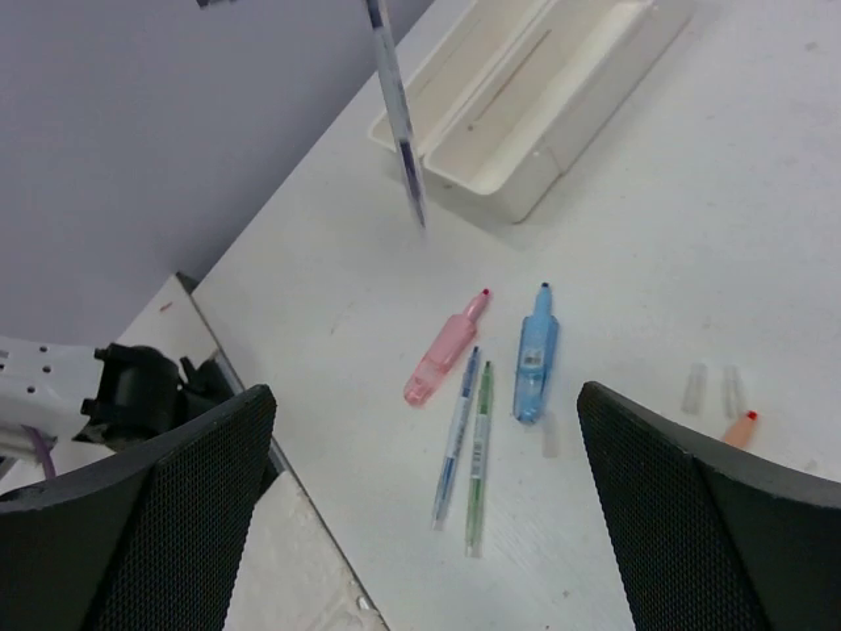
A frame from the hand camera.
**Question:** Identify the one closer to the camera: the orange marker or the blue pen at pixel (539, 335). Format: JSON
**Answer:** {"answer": "orange marker"}

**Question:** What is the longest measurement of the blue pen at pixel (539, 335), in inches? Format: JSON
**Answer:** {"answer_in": 4.3}

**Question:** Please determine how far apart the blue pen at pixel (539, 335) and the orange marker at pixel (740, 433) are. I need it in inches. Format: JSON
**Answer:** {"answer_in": 5.7}

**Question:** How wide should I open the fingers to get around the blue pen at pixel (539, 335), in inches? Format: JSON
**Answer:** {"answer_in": 1.0}

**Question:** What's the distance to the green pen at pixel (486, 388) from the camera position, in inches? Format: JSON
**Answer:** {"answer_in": 16.0}

